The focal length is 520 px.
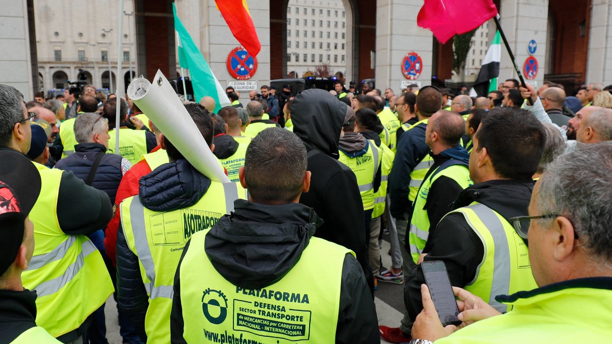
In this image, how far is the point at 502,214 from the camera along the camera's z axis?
92.0 inches

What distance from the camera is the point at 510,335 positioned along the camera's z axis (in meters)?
1.10

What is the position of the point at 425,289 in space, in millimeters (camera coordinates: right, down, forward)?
(363, 363, 1616)

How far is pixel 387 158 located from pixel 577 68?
2818 cm

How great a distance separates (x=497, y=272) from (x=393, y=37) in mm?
13316

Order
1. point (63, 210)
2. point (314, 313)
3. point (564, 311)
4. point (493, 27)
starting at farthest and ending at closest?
point (493, 27) → point (63, 210) → point (314, 313) → point (564, 311)

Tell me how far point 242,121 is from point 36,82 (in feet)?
40.1

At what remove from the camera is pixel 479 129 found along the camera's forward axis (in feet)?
8.97

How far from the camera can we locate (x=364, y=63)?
2798 centimetres

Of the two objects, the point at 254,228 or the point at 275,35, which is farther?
the point at 275,35

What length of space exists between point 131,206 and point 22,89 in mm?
9169

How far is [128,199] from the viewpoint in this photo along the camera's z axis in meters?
2.62

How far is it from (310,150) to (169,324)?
1.74 m

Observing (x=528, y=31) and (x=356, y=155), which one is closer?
(x=356, y=155)

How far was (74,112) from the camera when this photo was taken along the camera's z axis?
390 inches

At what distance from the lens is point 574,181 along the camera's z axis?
1221 mm

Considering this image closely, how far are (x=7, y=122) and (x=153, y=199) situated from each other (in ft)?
2.91

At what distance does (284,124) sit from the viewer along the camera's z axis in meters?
11.2

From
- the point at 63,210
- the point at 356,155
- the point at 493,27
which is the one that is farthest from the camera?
the point at 493,27

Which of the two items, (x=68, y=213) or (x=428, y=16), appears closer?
(x=68, y=213)

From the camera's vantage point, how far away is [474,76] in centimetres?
3769

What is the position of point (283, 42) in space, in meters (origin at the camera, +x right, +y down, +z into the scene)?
(-1.13, -6.05, 24.68)

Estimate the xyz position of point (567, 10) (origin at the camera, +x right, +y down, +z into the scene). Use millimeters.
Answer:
(14233, -8831, 30452)
